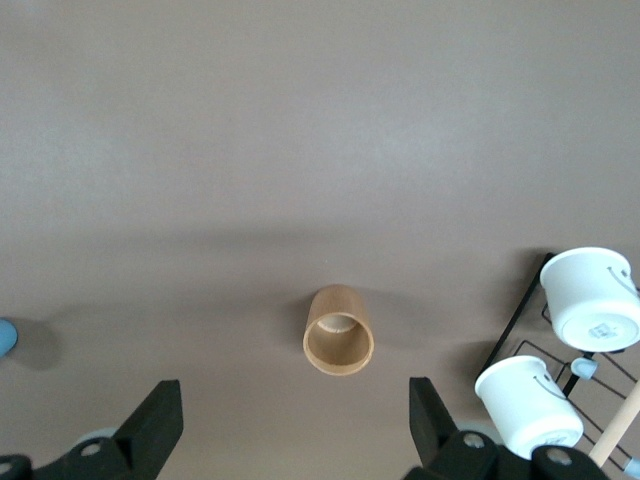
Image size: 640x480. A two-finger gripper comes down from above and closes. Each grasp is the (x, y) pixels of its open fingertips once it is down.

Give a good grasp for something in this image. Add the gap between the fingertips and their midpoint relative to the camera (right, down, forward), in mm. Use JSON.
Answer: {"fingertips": [[306, 313], [369, 312]], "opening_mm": 90, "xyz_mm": [22, 102, 554]}

